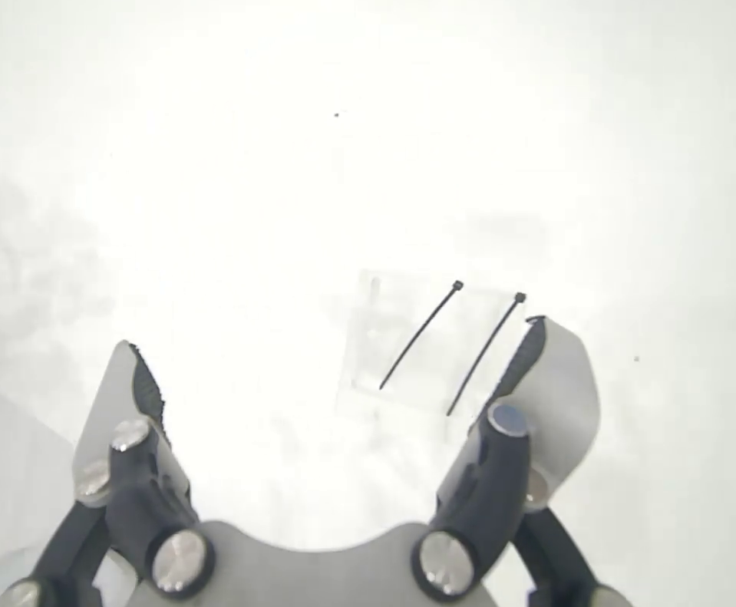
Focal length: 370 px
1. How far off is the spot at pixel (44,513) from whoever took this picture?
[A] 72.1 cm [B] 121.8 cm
B
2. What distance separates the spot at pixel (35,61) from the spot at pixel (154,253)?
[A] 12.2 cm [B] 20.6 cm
B
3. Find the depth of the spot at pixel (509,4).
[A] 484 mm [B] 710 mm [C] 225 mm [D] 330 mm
C
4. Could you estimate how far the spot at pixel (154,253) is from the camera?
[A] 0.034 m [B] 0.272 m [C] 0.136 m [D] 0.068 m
B
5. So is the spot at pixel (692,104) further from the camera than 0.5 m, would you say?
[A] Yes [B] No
B
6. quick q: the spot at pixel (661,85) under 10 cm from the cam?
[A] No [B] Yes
A
